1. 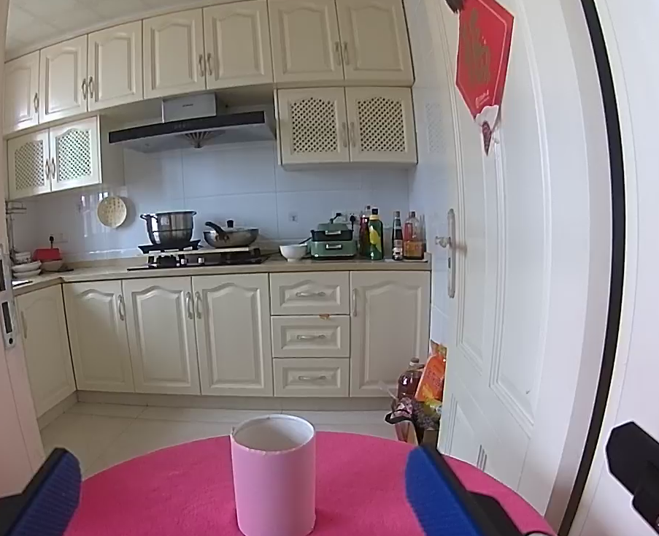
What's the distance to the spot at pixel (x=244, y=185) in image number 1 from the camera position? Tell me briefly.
Roughly 2.78 m from the viewpoint.

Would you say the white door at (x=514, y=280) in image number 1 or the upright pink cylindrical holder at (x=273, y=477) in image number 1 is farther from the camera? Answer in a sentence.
The white door is farther.

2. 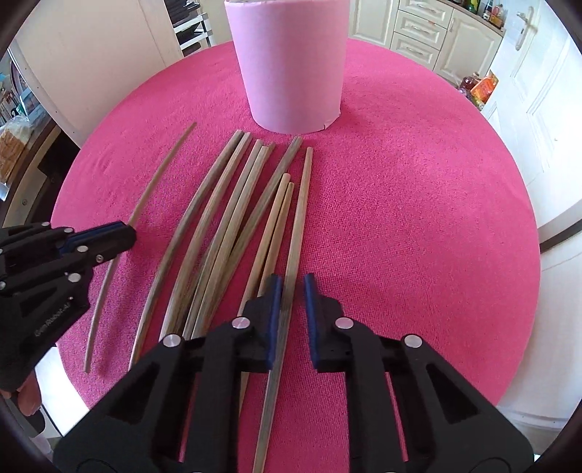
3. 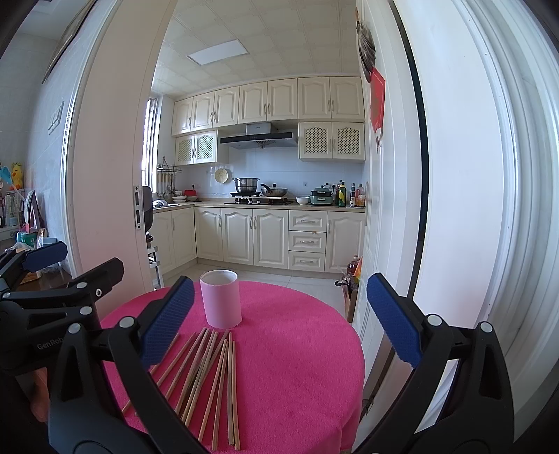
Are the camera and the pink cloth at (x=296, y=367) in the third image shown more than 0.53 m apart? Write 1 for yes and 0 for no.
0

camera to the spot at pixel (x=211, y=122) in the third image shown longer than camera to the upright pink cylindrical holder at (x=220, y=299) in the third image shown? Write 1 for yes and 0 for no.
1

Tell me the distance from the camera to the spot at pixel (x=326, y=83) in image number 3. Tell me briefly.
Close to 2.20 m.

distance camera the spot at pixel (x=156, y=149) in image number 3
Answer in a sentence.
It's about 2.57 m away.

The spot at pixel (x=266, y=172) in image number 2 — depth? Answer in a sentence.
The spot at pixel (x=266, y=172) in image number 2 sits about 0.16 m away.

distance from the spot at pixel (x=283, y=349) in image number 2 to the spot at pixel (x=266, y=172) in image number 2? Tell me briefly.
About 0.12 m, straight-line.

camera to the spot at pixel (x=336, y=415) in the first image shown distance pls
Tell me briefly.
About 2.29 m from the camera.

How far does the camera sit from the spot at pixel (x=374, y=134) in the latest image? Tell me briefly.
About 0.92 m.

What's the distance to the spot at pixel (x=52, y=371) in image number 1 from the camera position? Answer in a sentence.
The depth is 2.18 m.

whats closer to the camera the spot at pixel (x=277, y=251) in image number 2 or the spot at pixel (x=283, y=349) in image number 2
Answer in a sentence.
The spot at pixel (x=283, y=349) in image number 2 is the nearer one.

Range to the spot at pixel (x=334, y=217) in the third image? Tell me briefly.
Around 2.37 m.

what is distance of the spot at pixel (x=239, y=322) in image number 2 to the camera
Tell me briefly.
About 0.08 m from the camera.

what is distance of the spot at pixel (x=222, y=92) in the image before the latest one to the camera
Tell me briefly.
About 0.21 m from the camera.

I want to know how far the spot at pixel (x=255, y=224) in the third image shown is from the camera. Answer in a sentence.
It's about 2.56 m away.

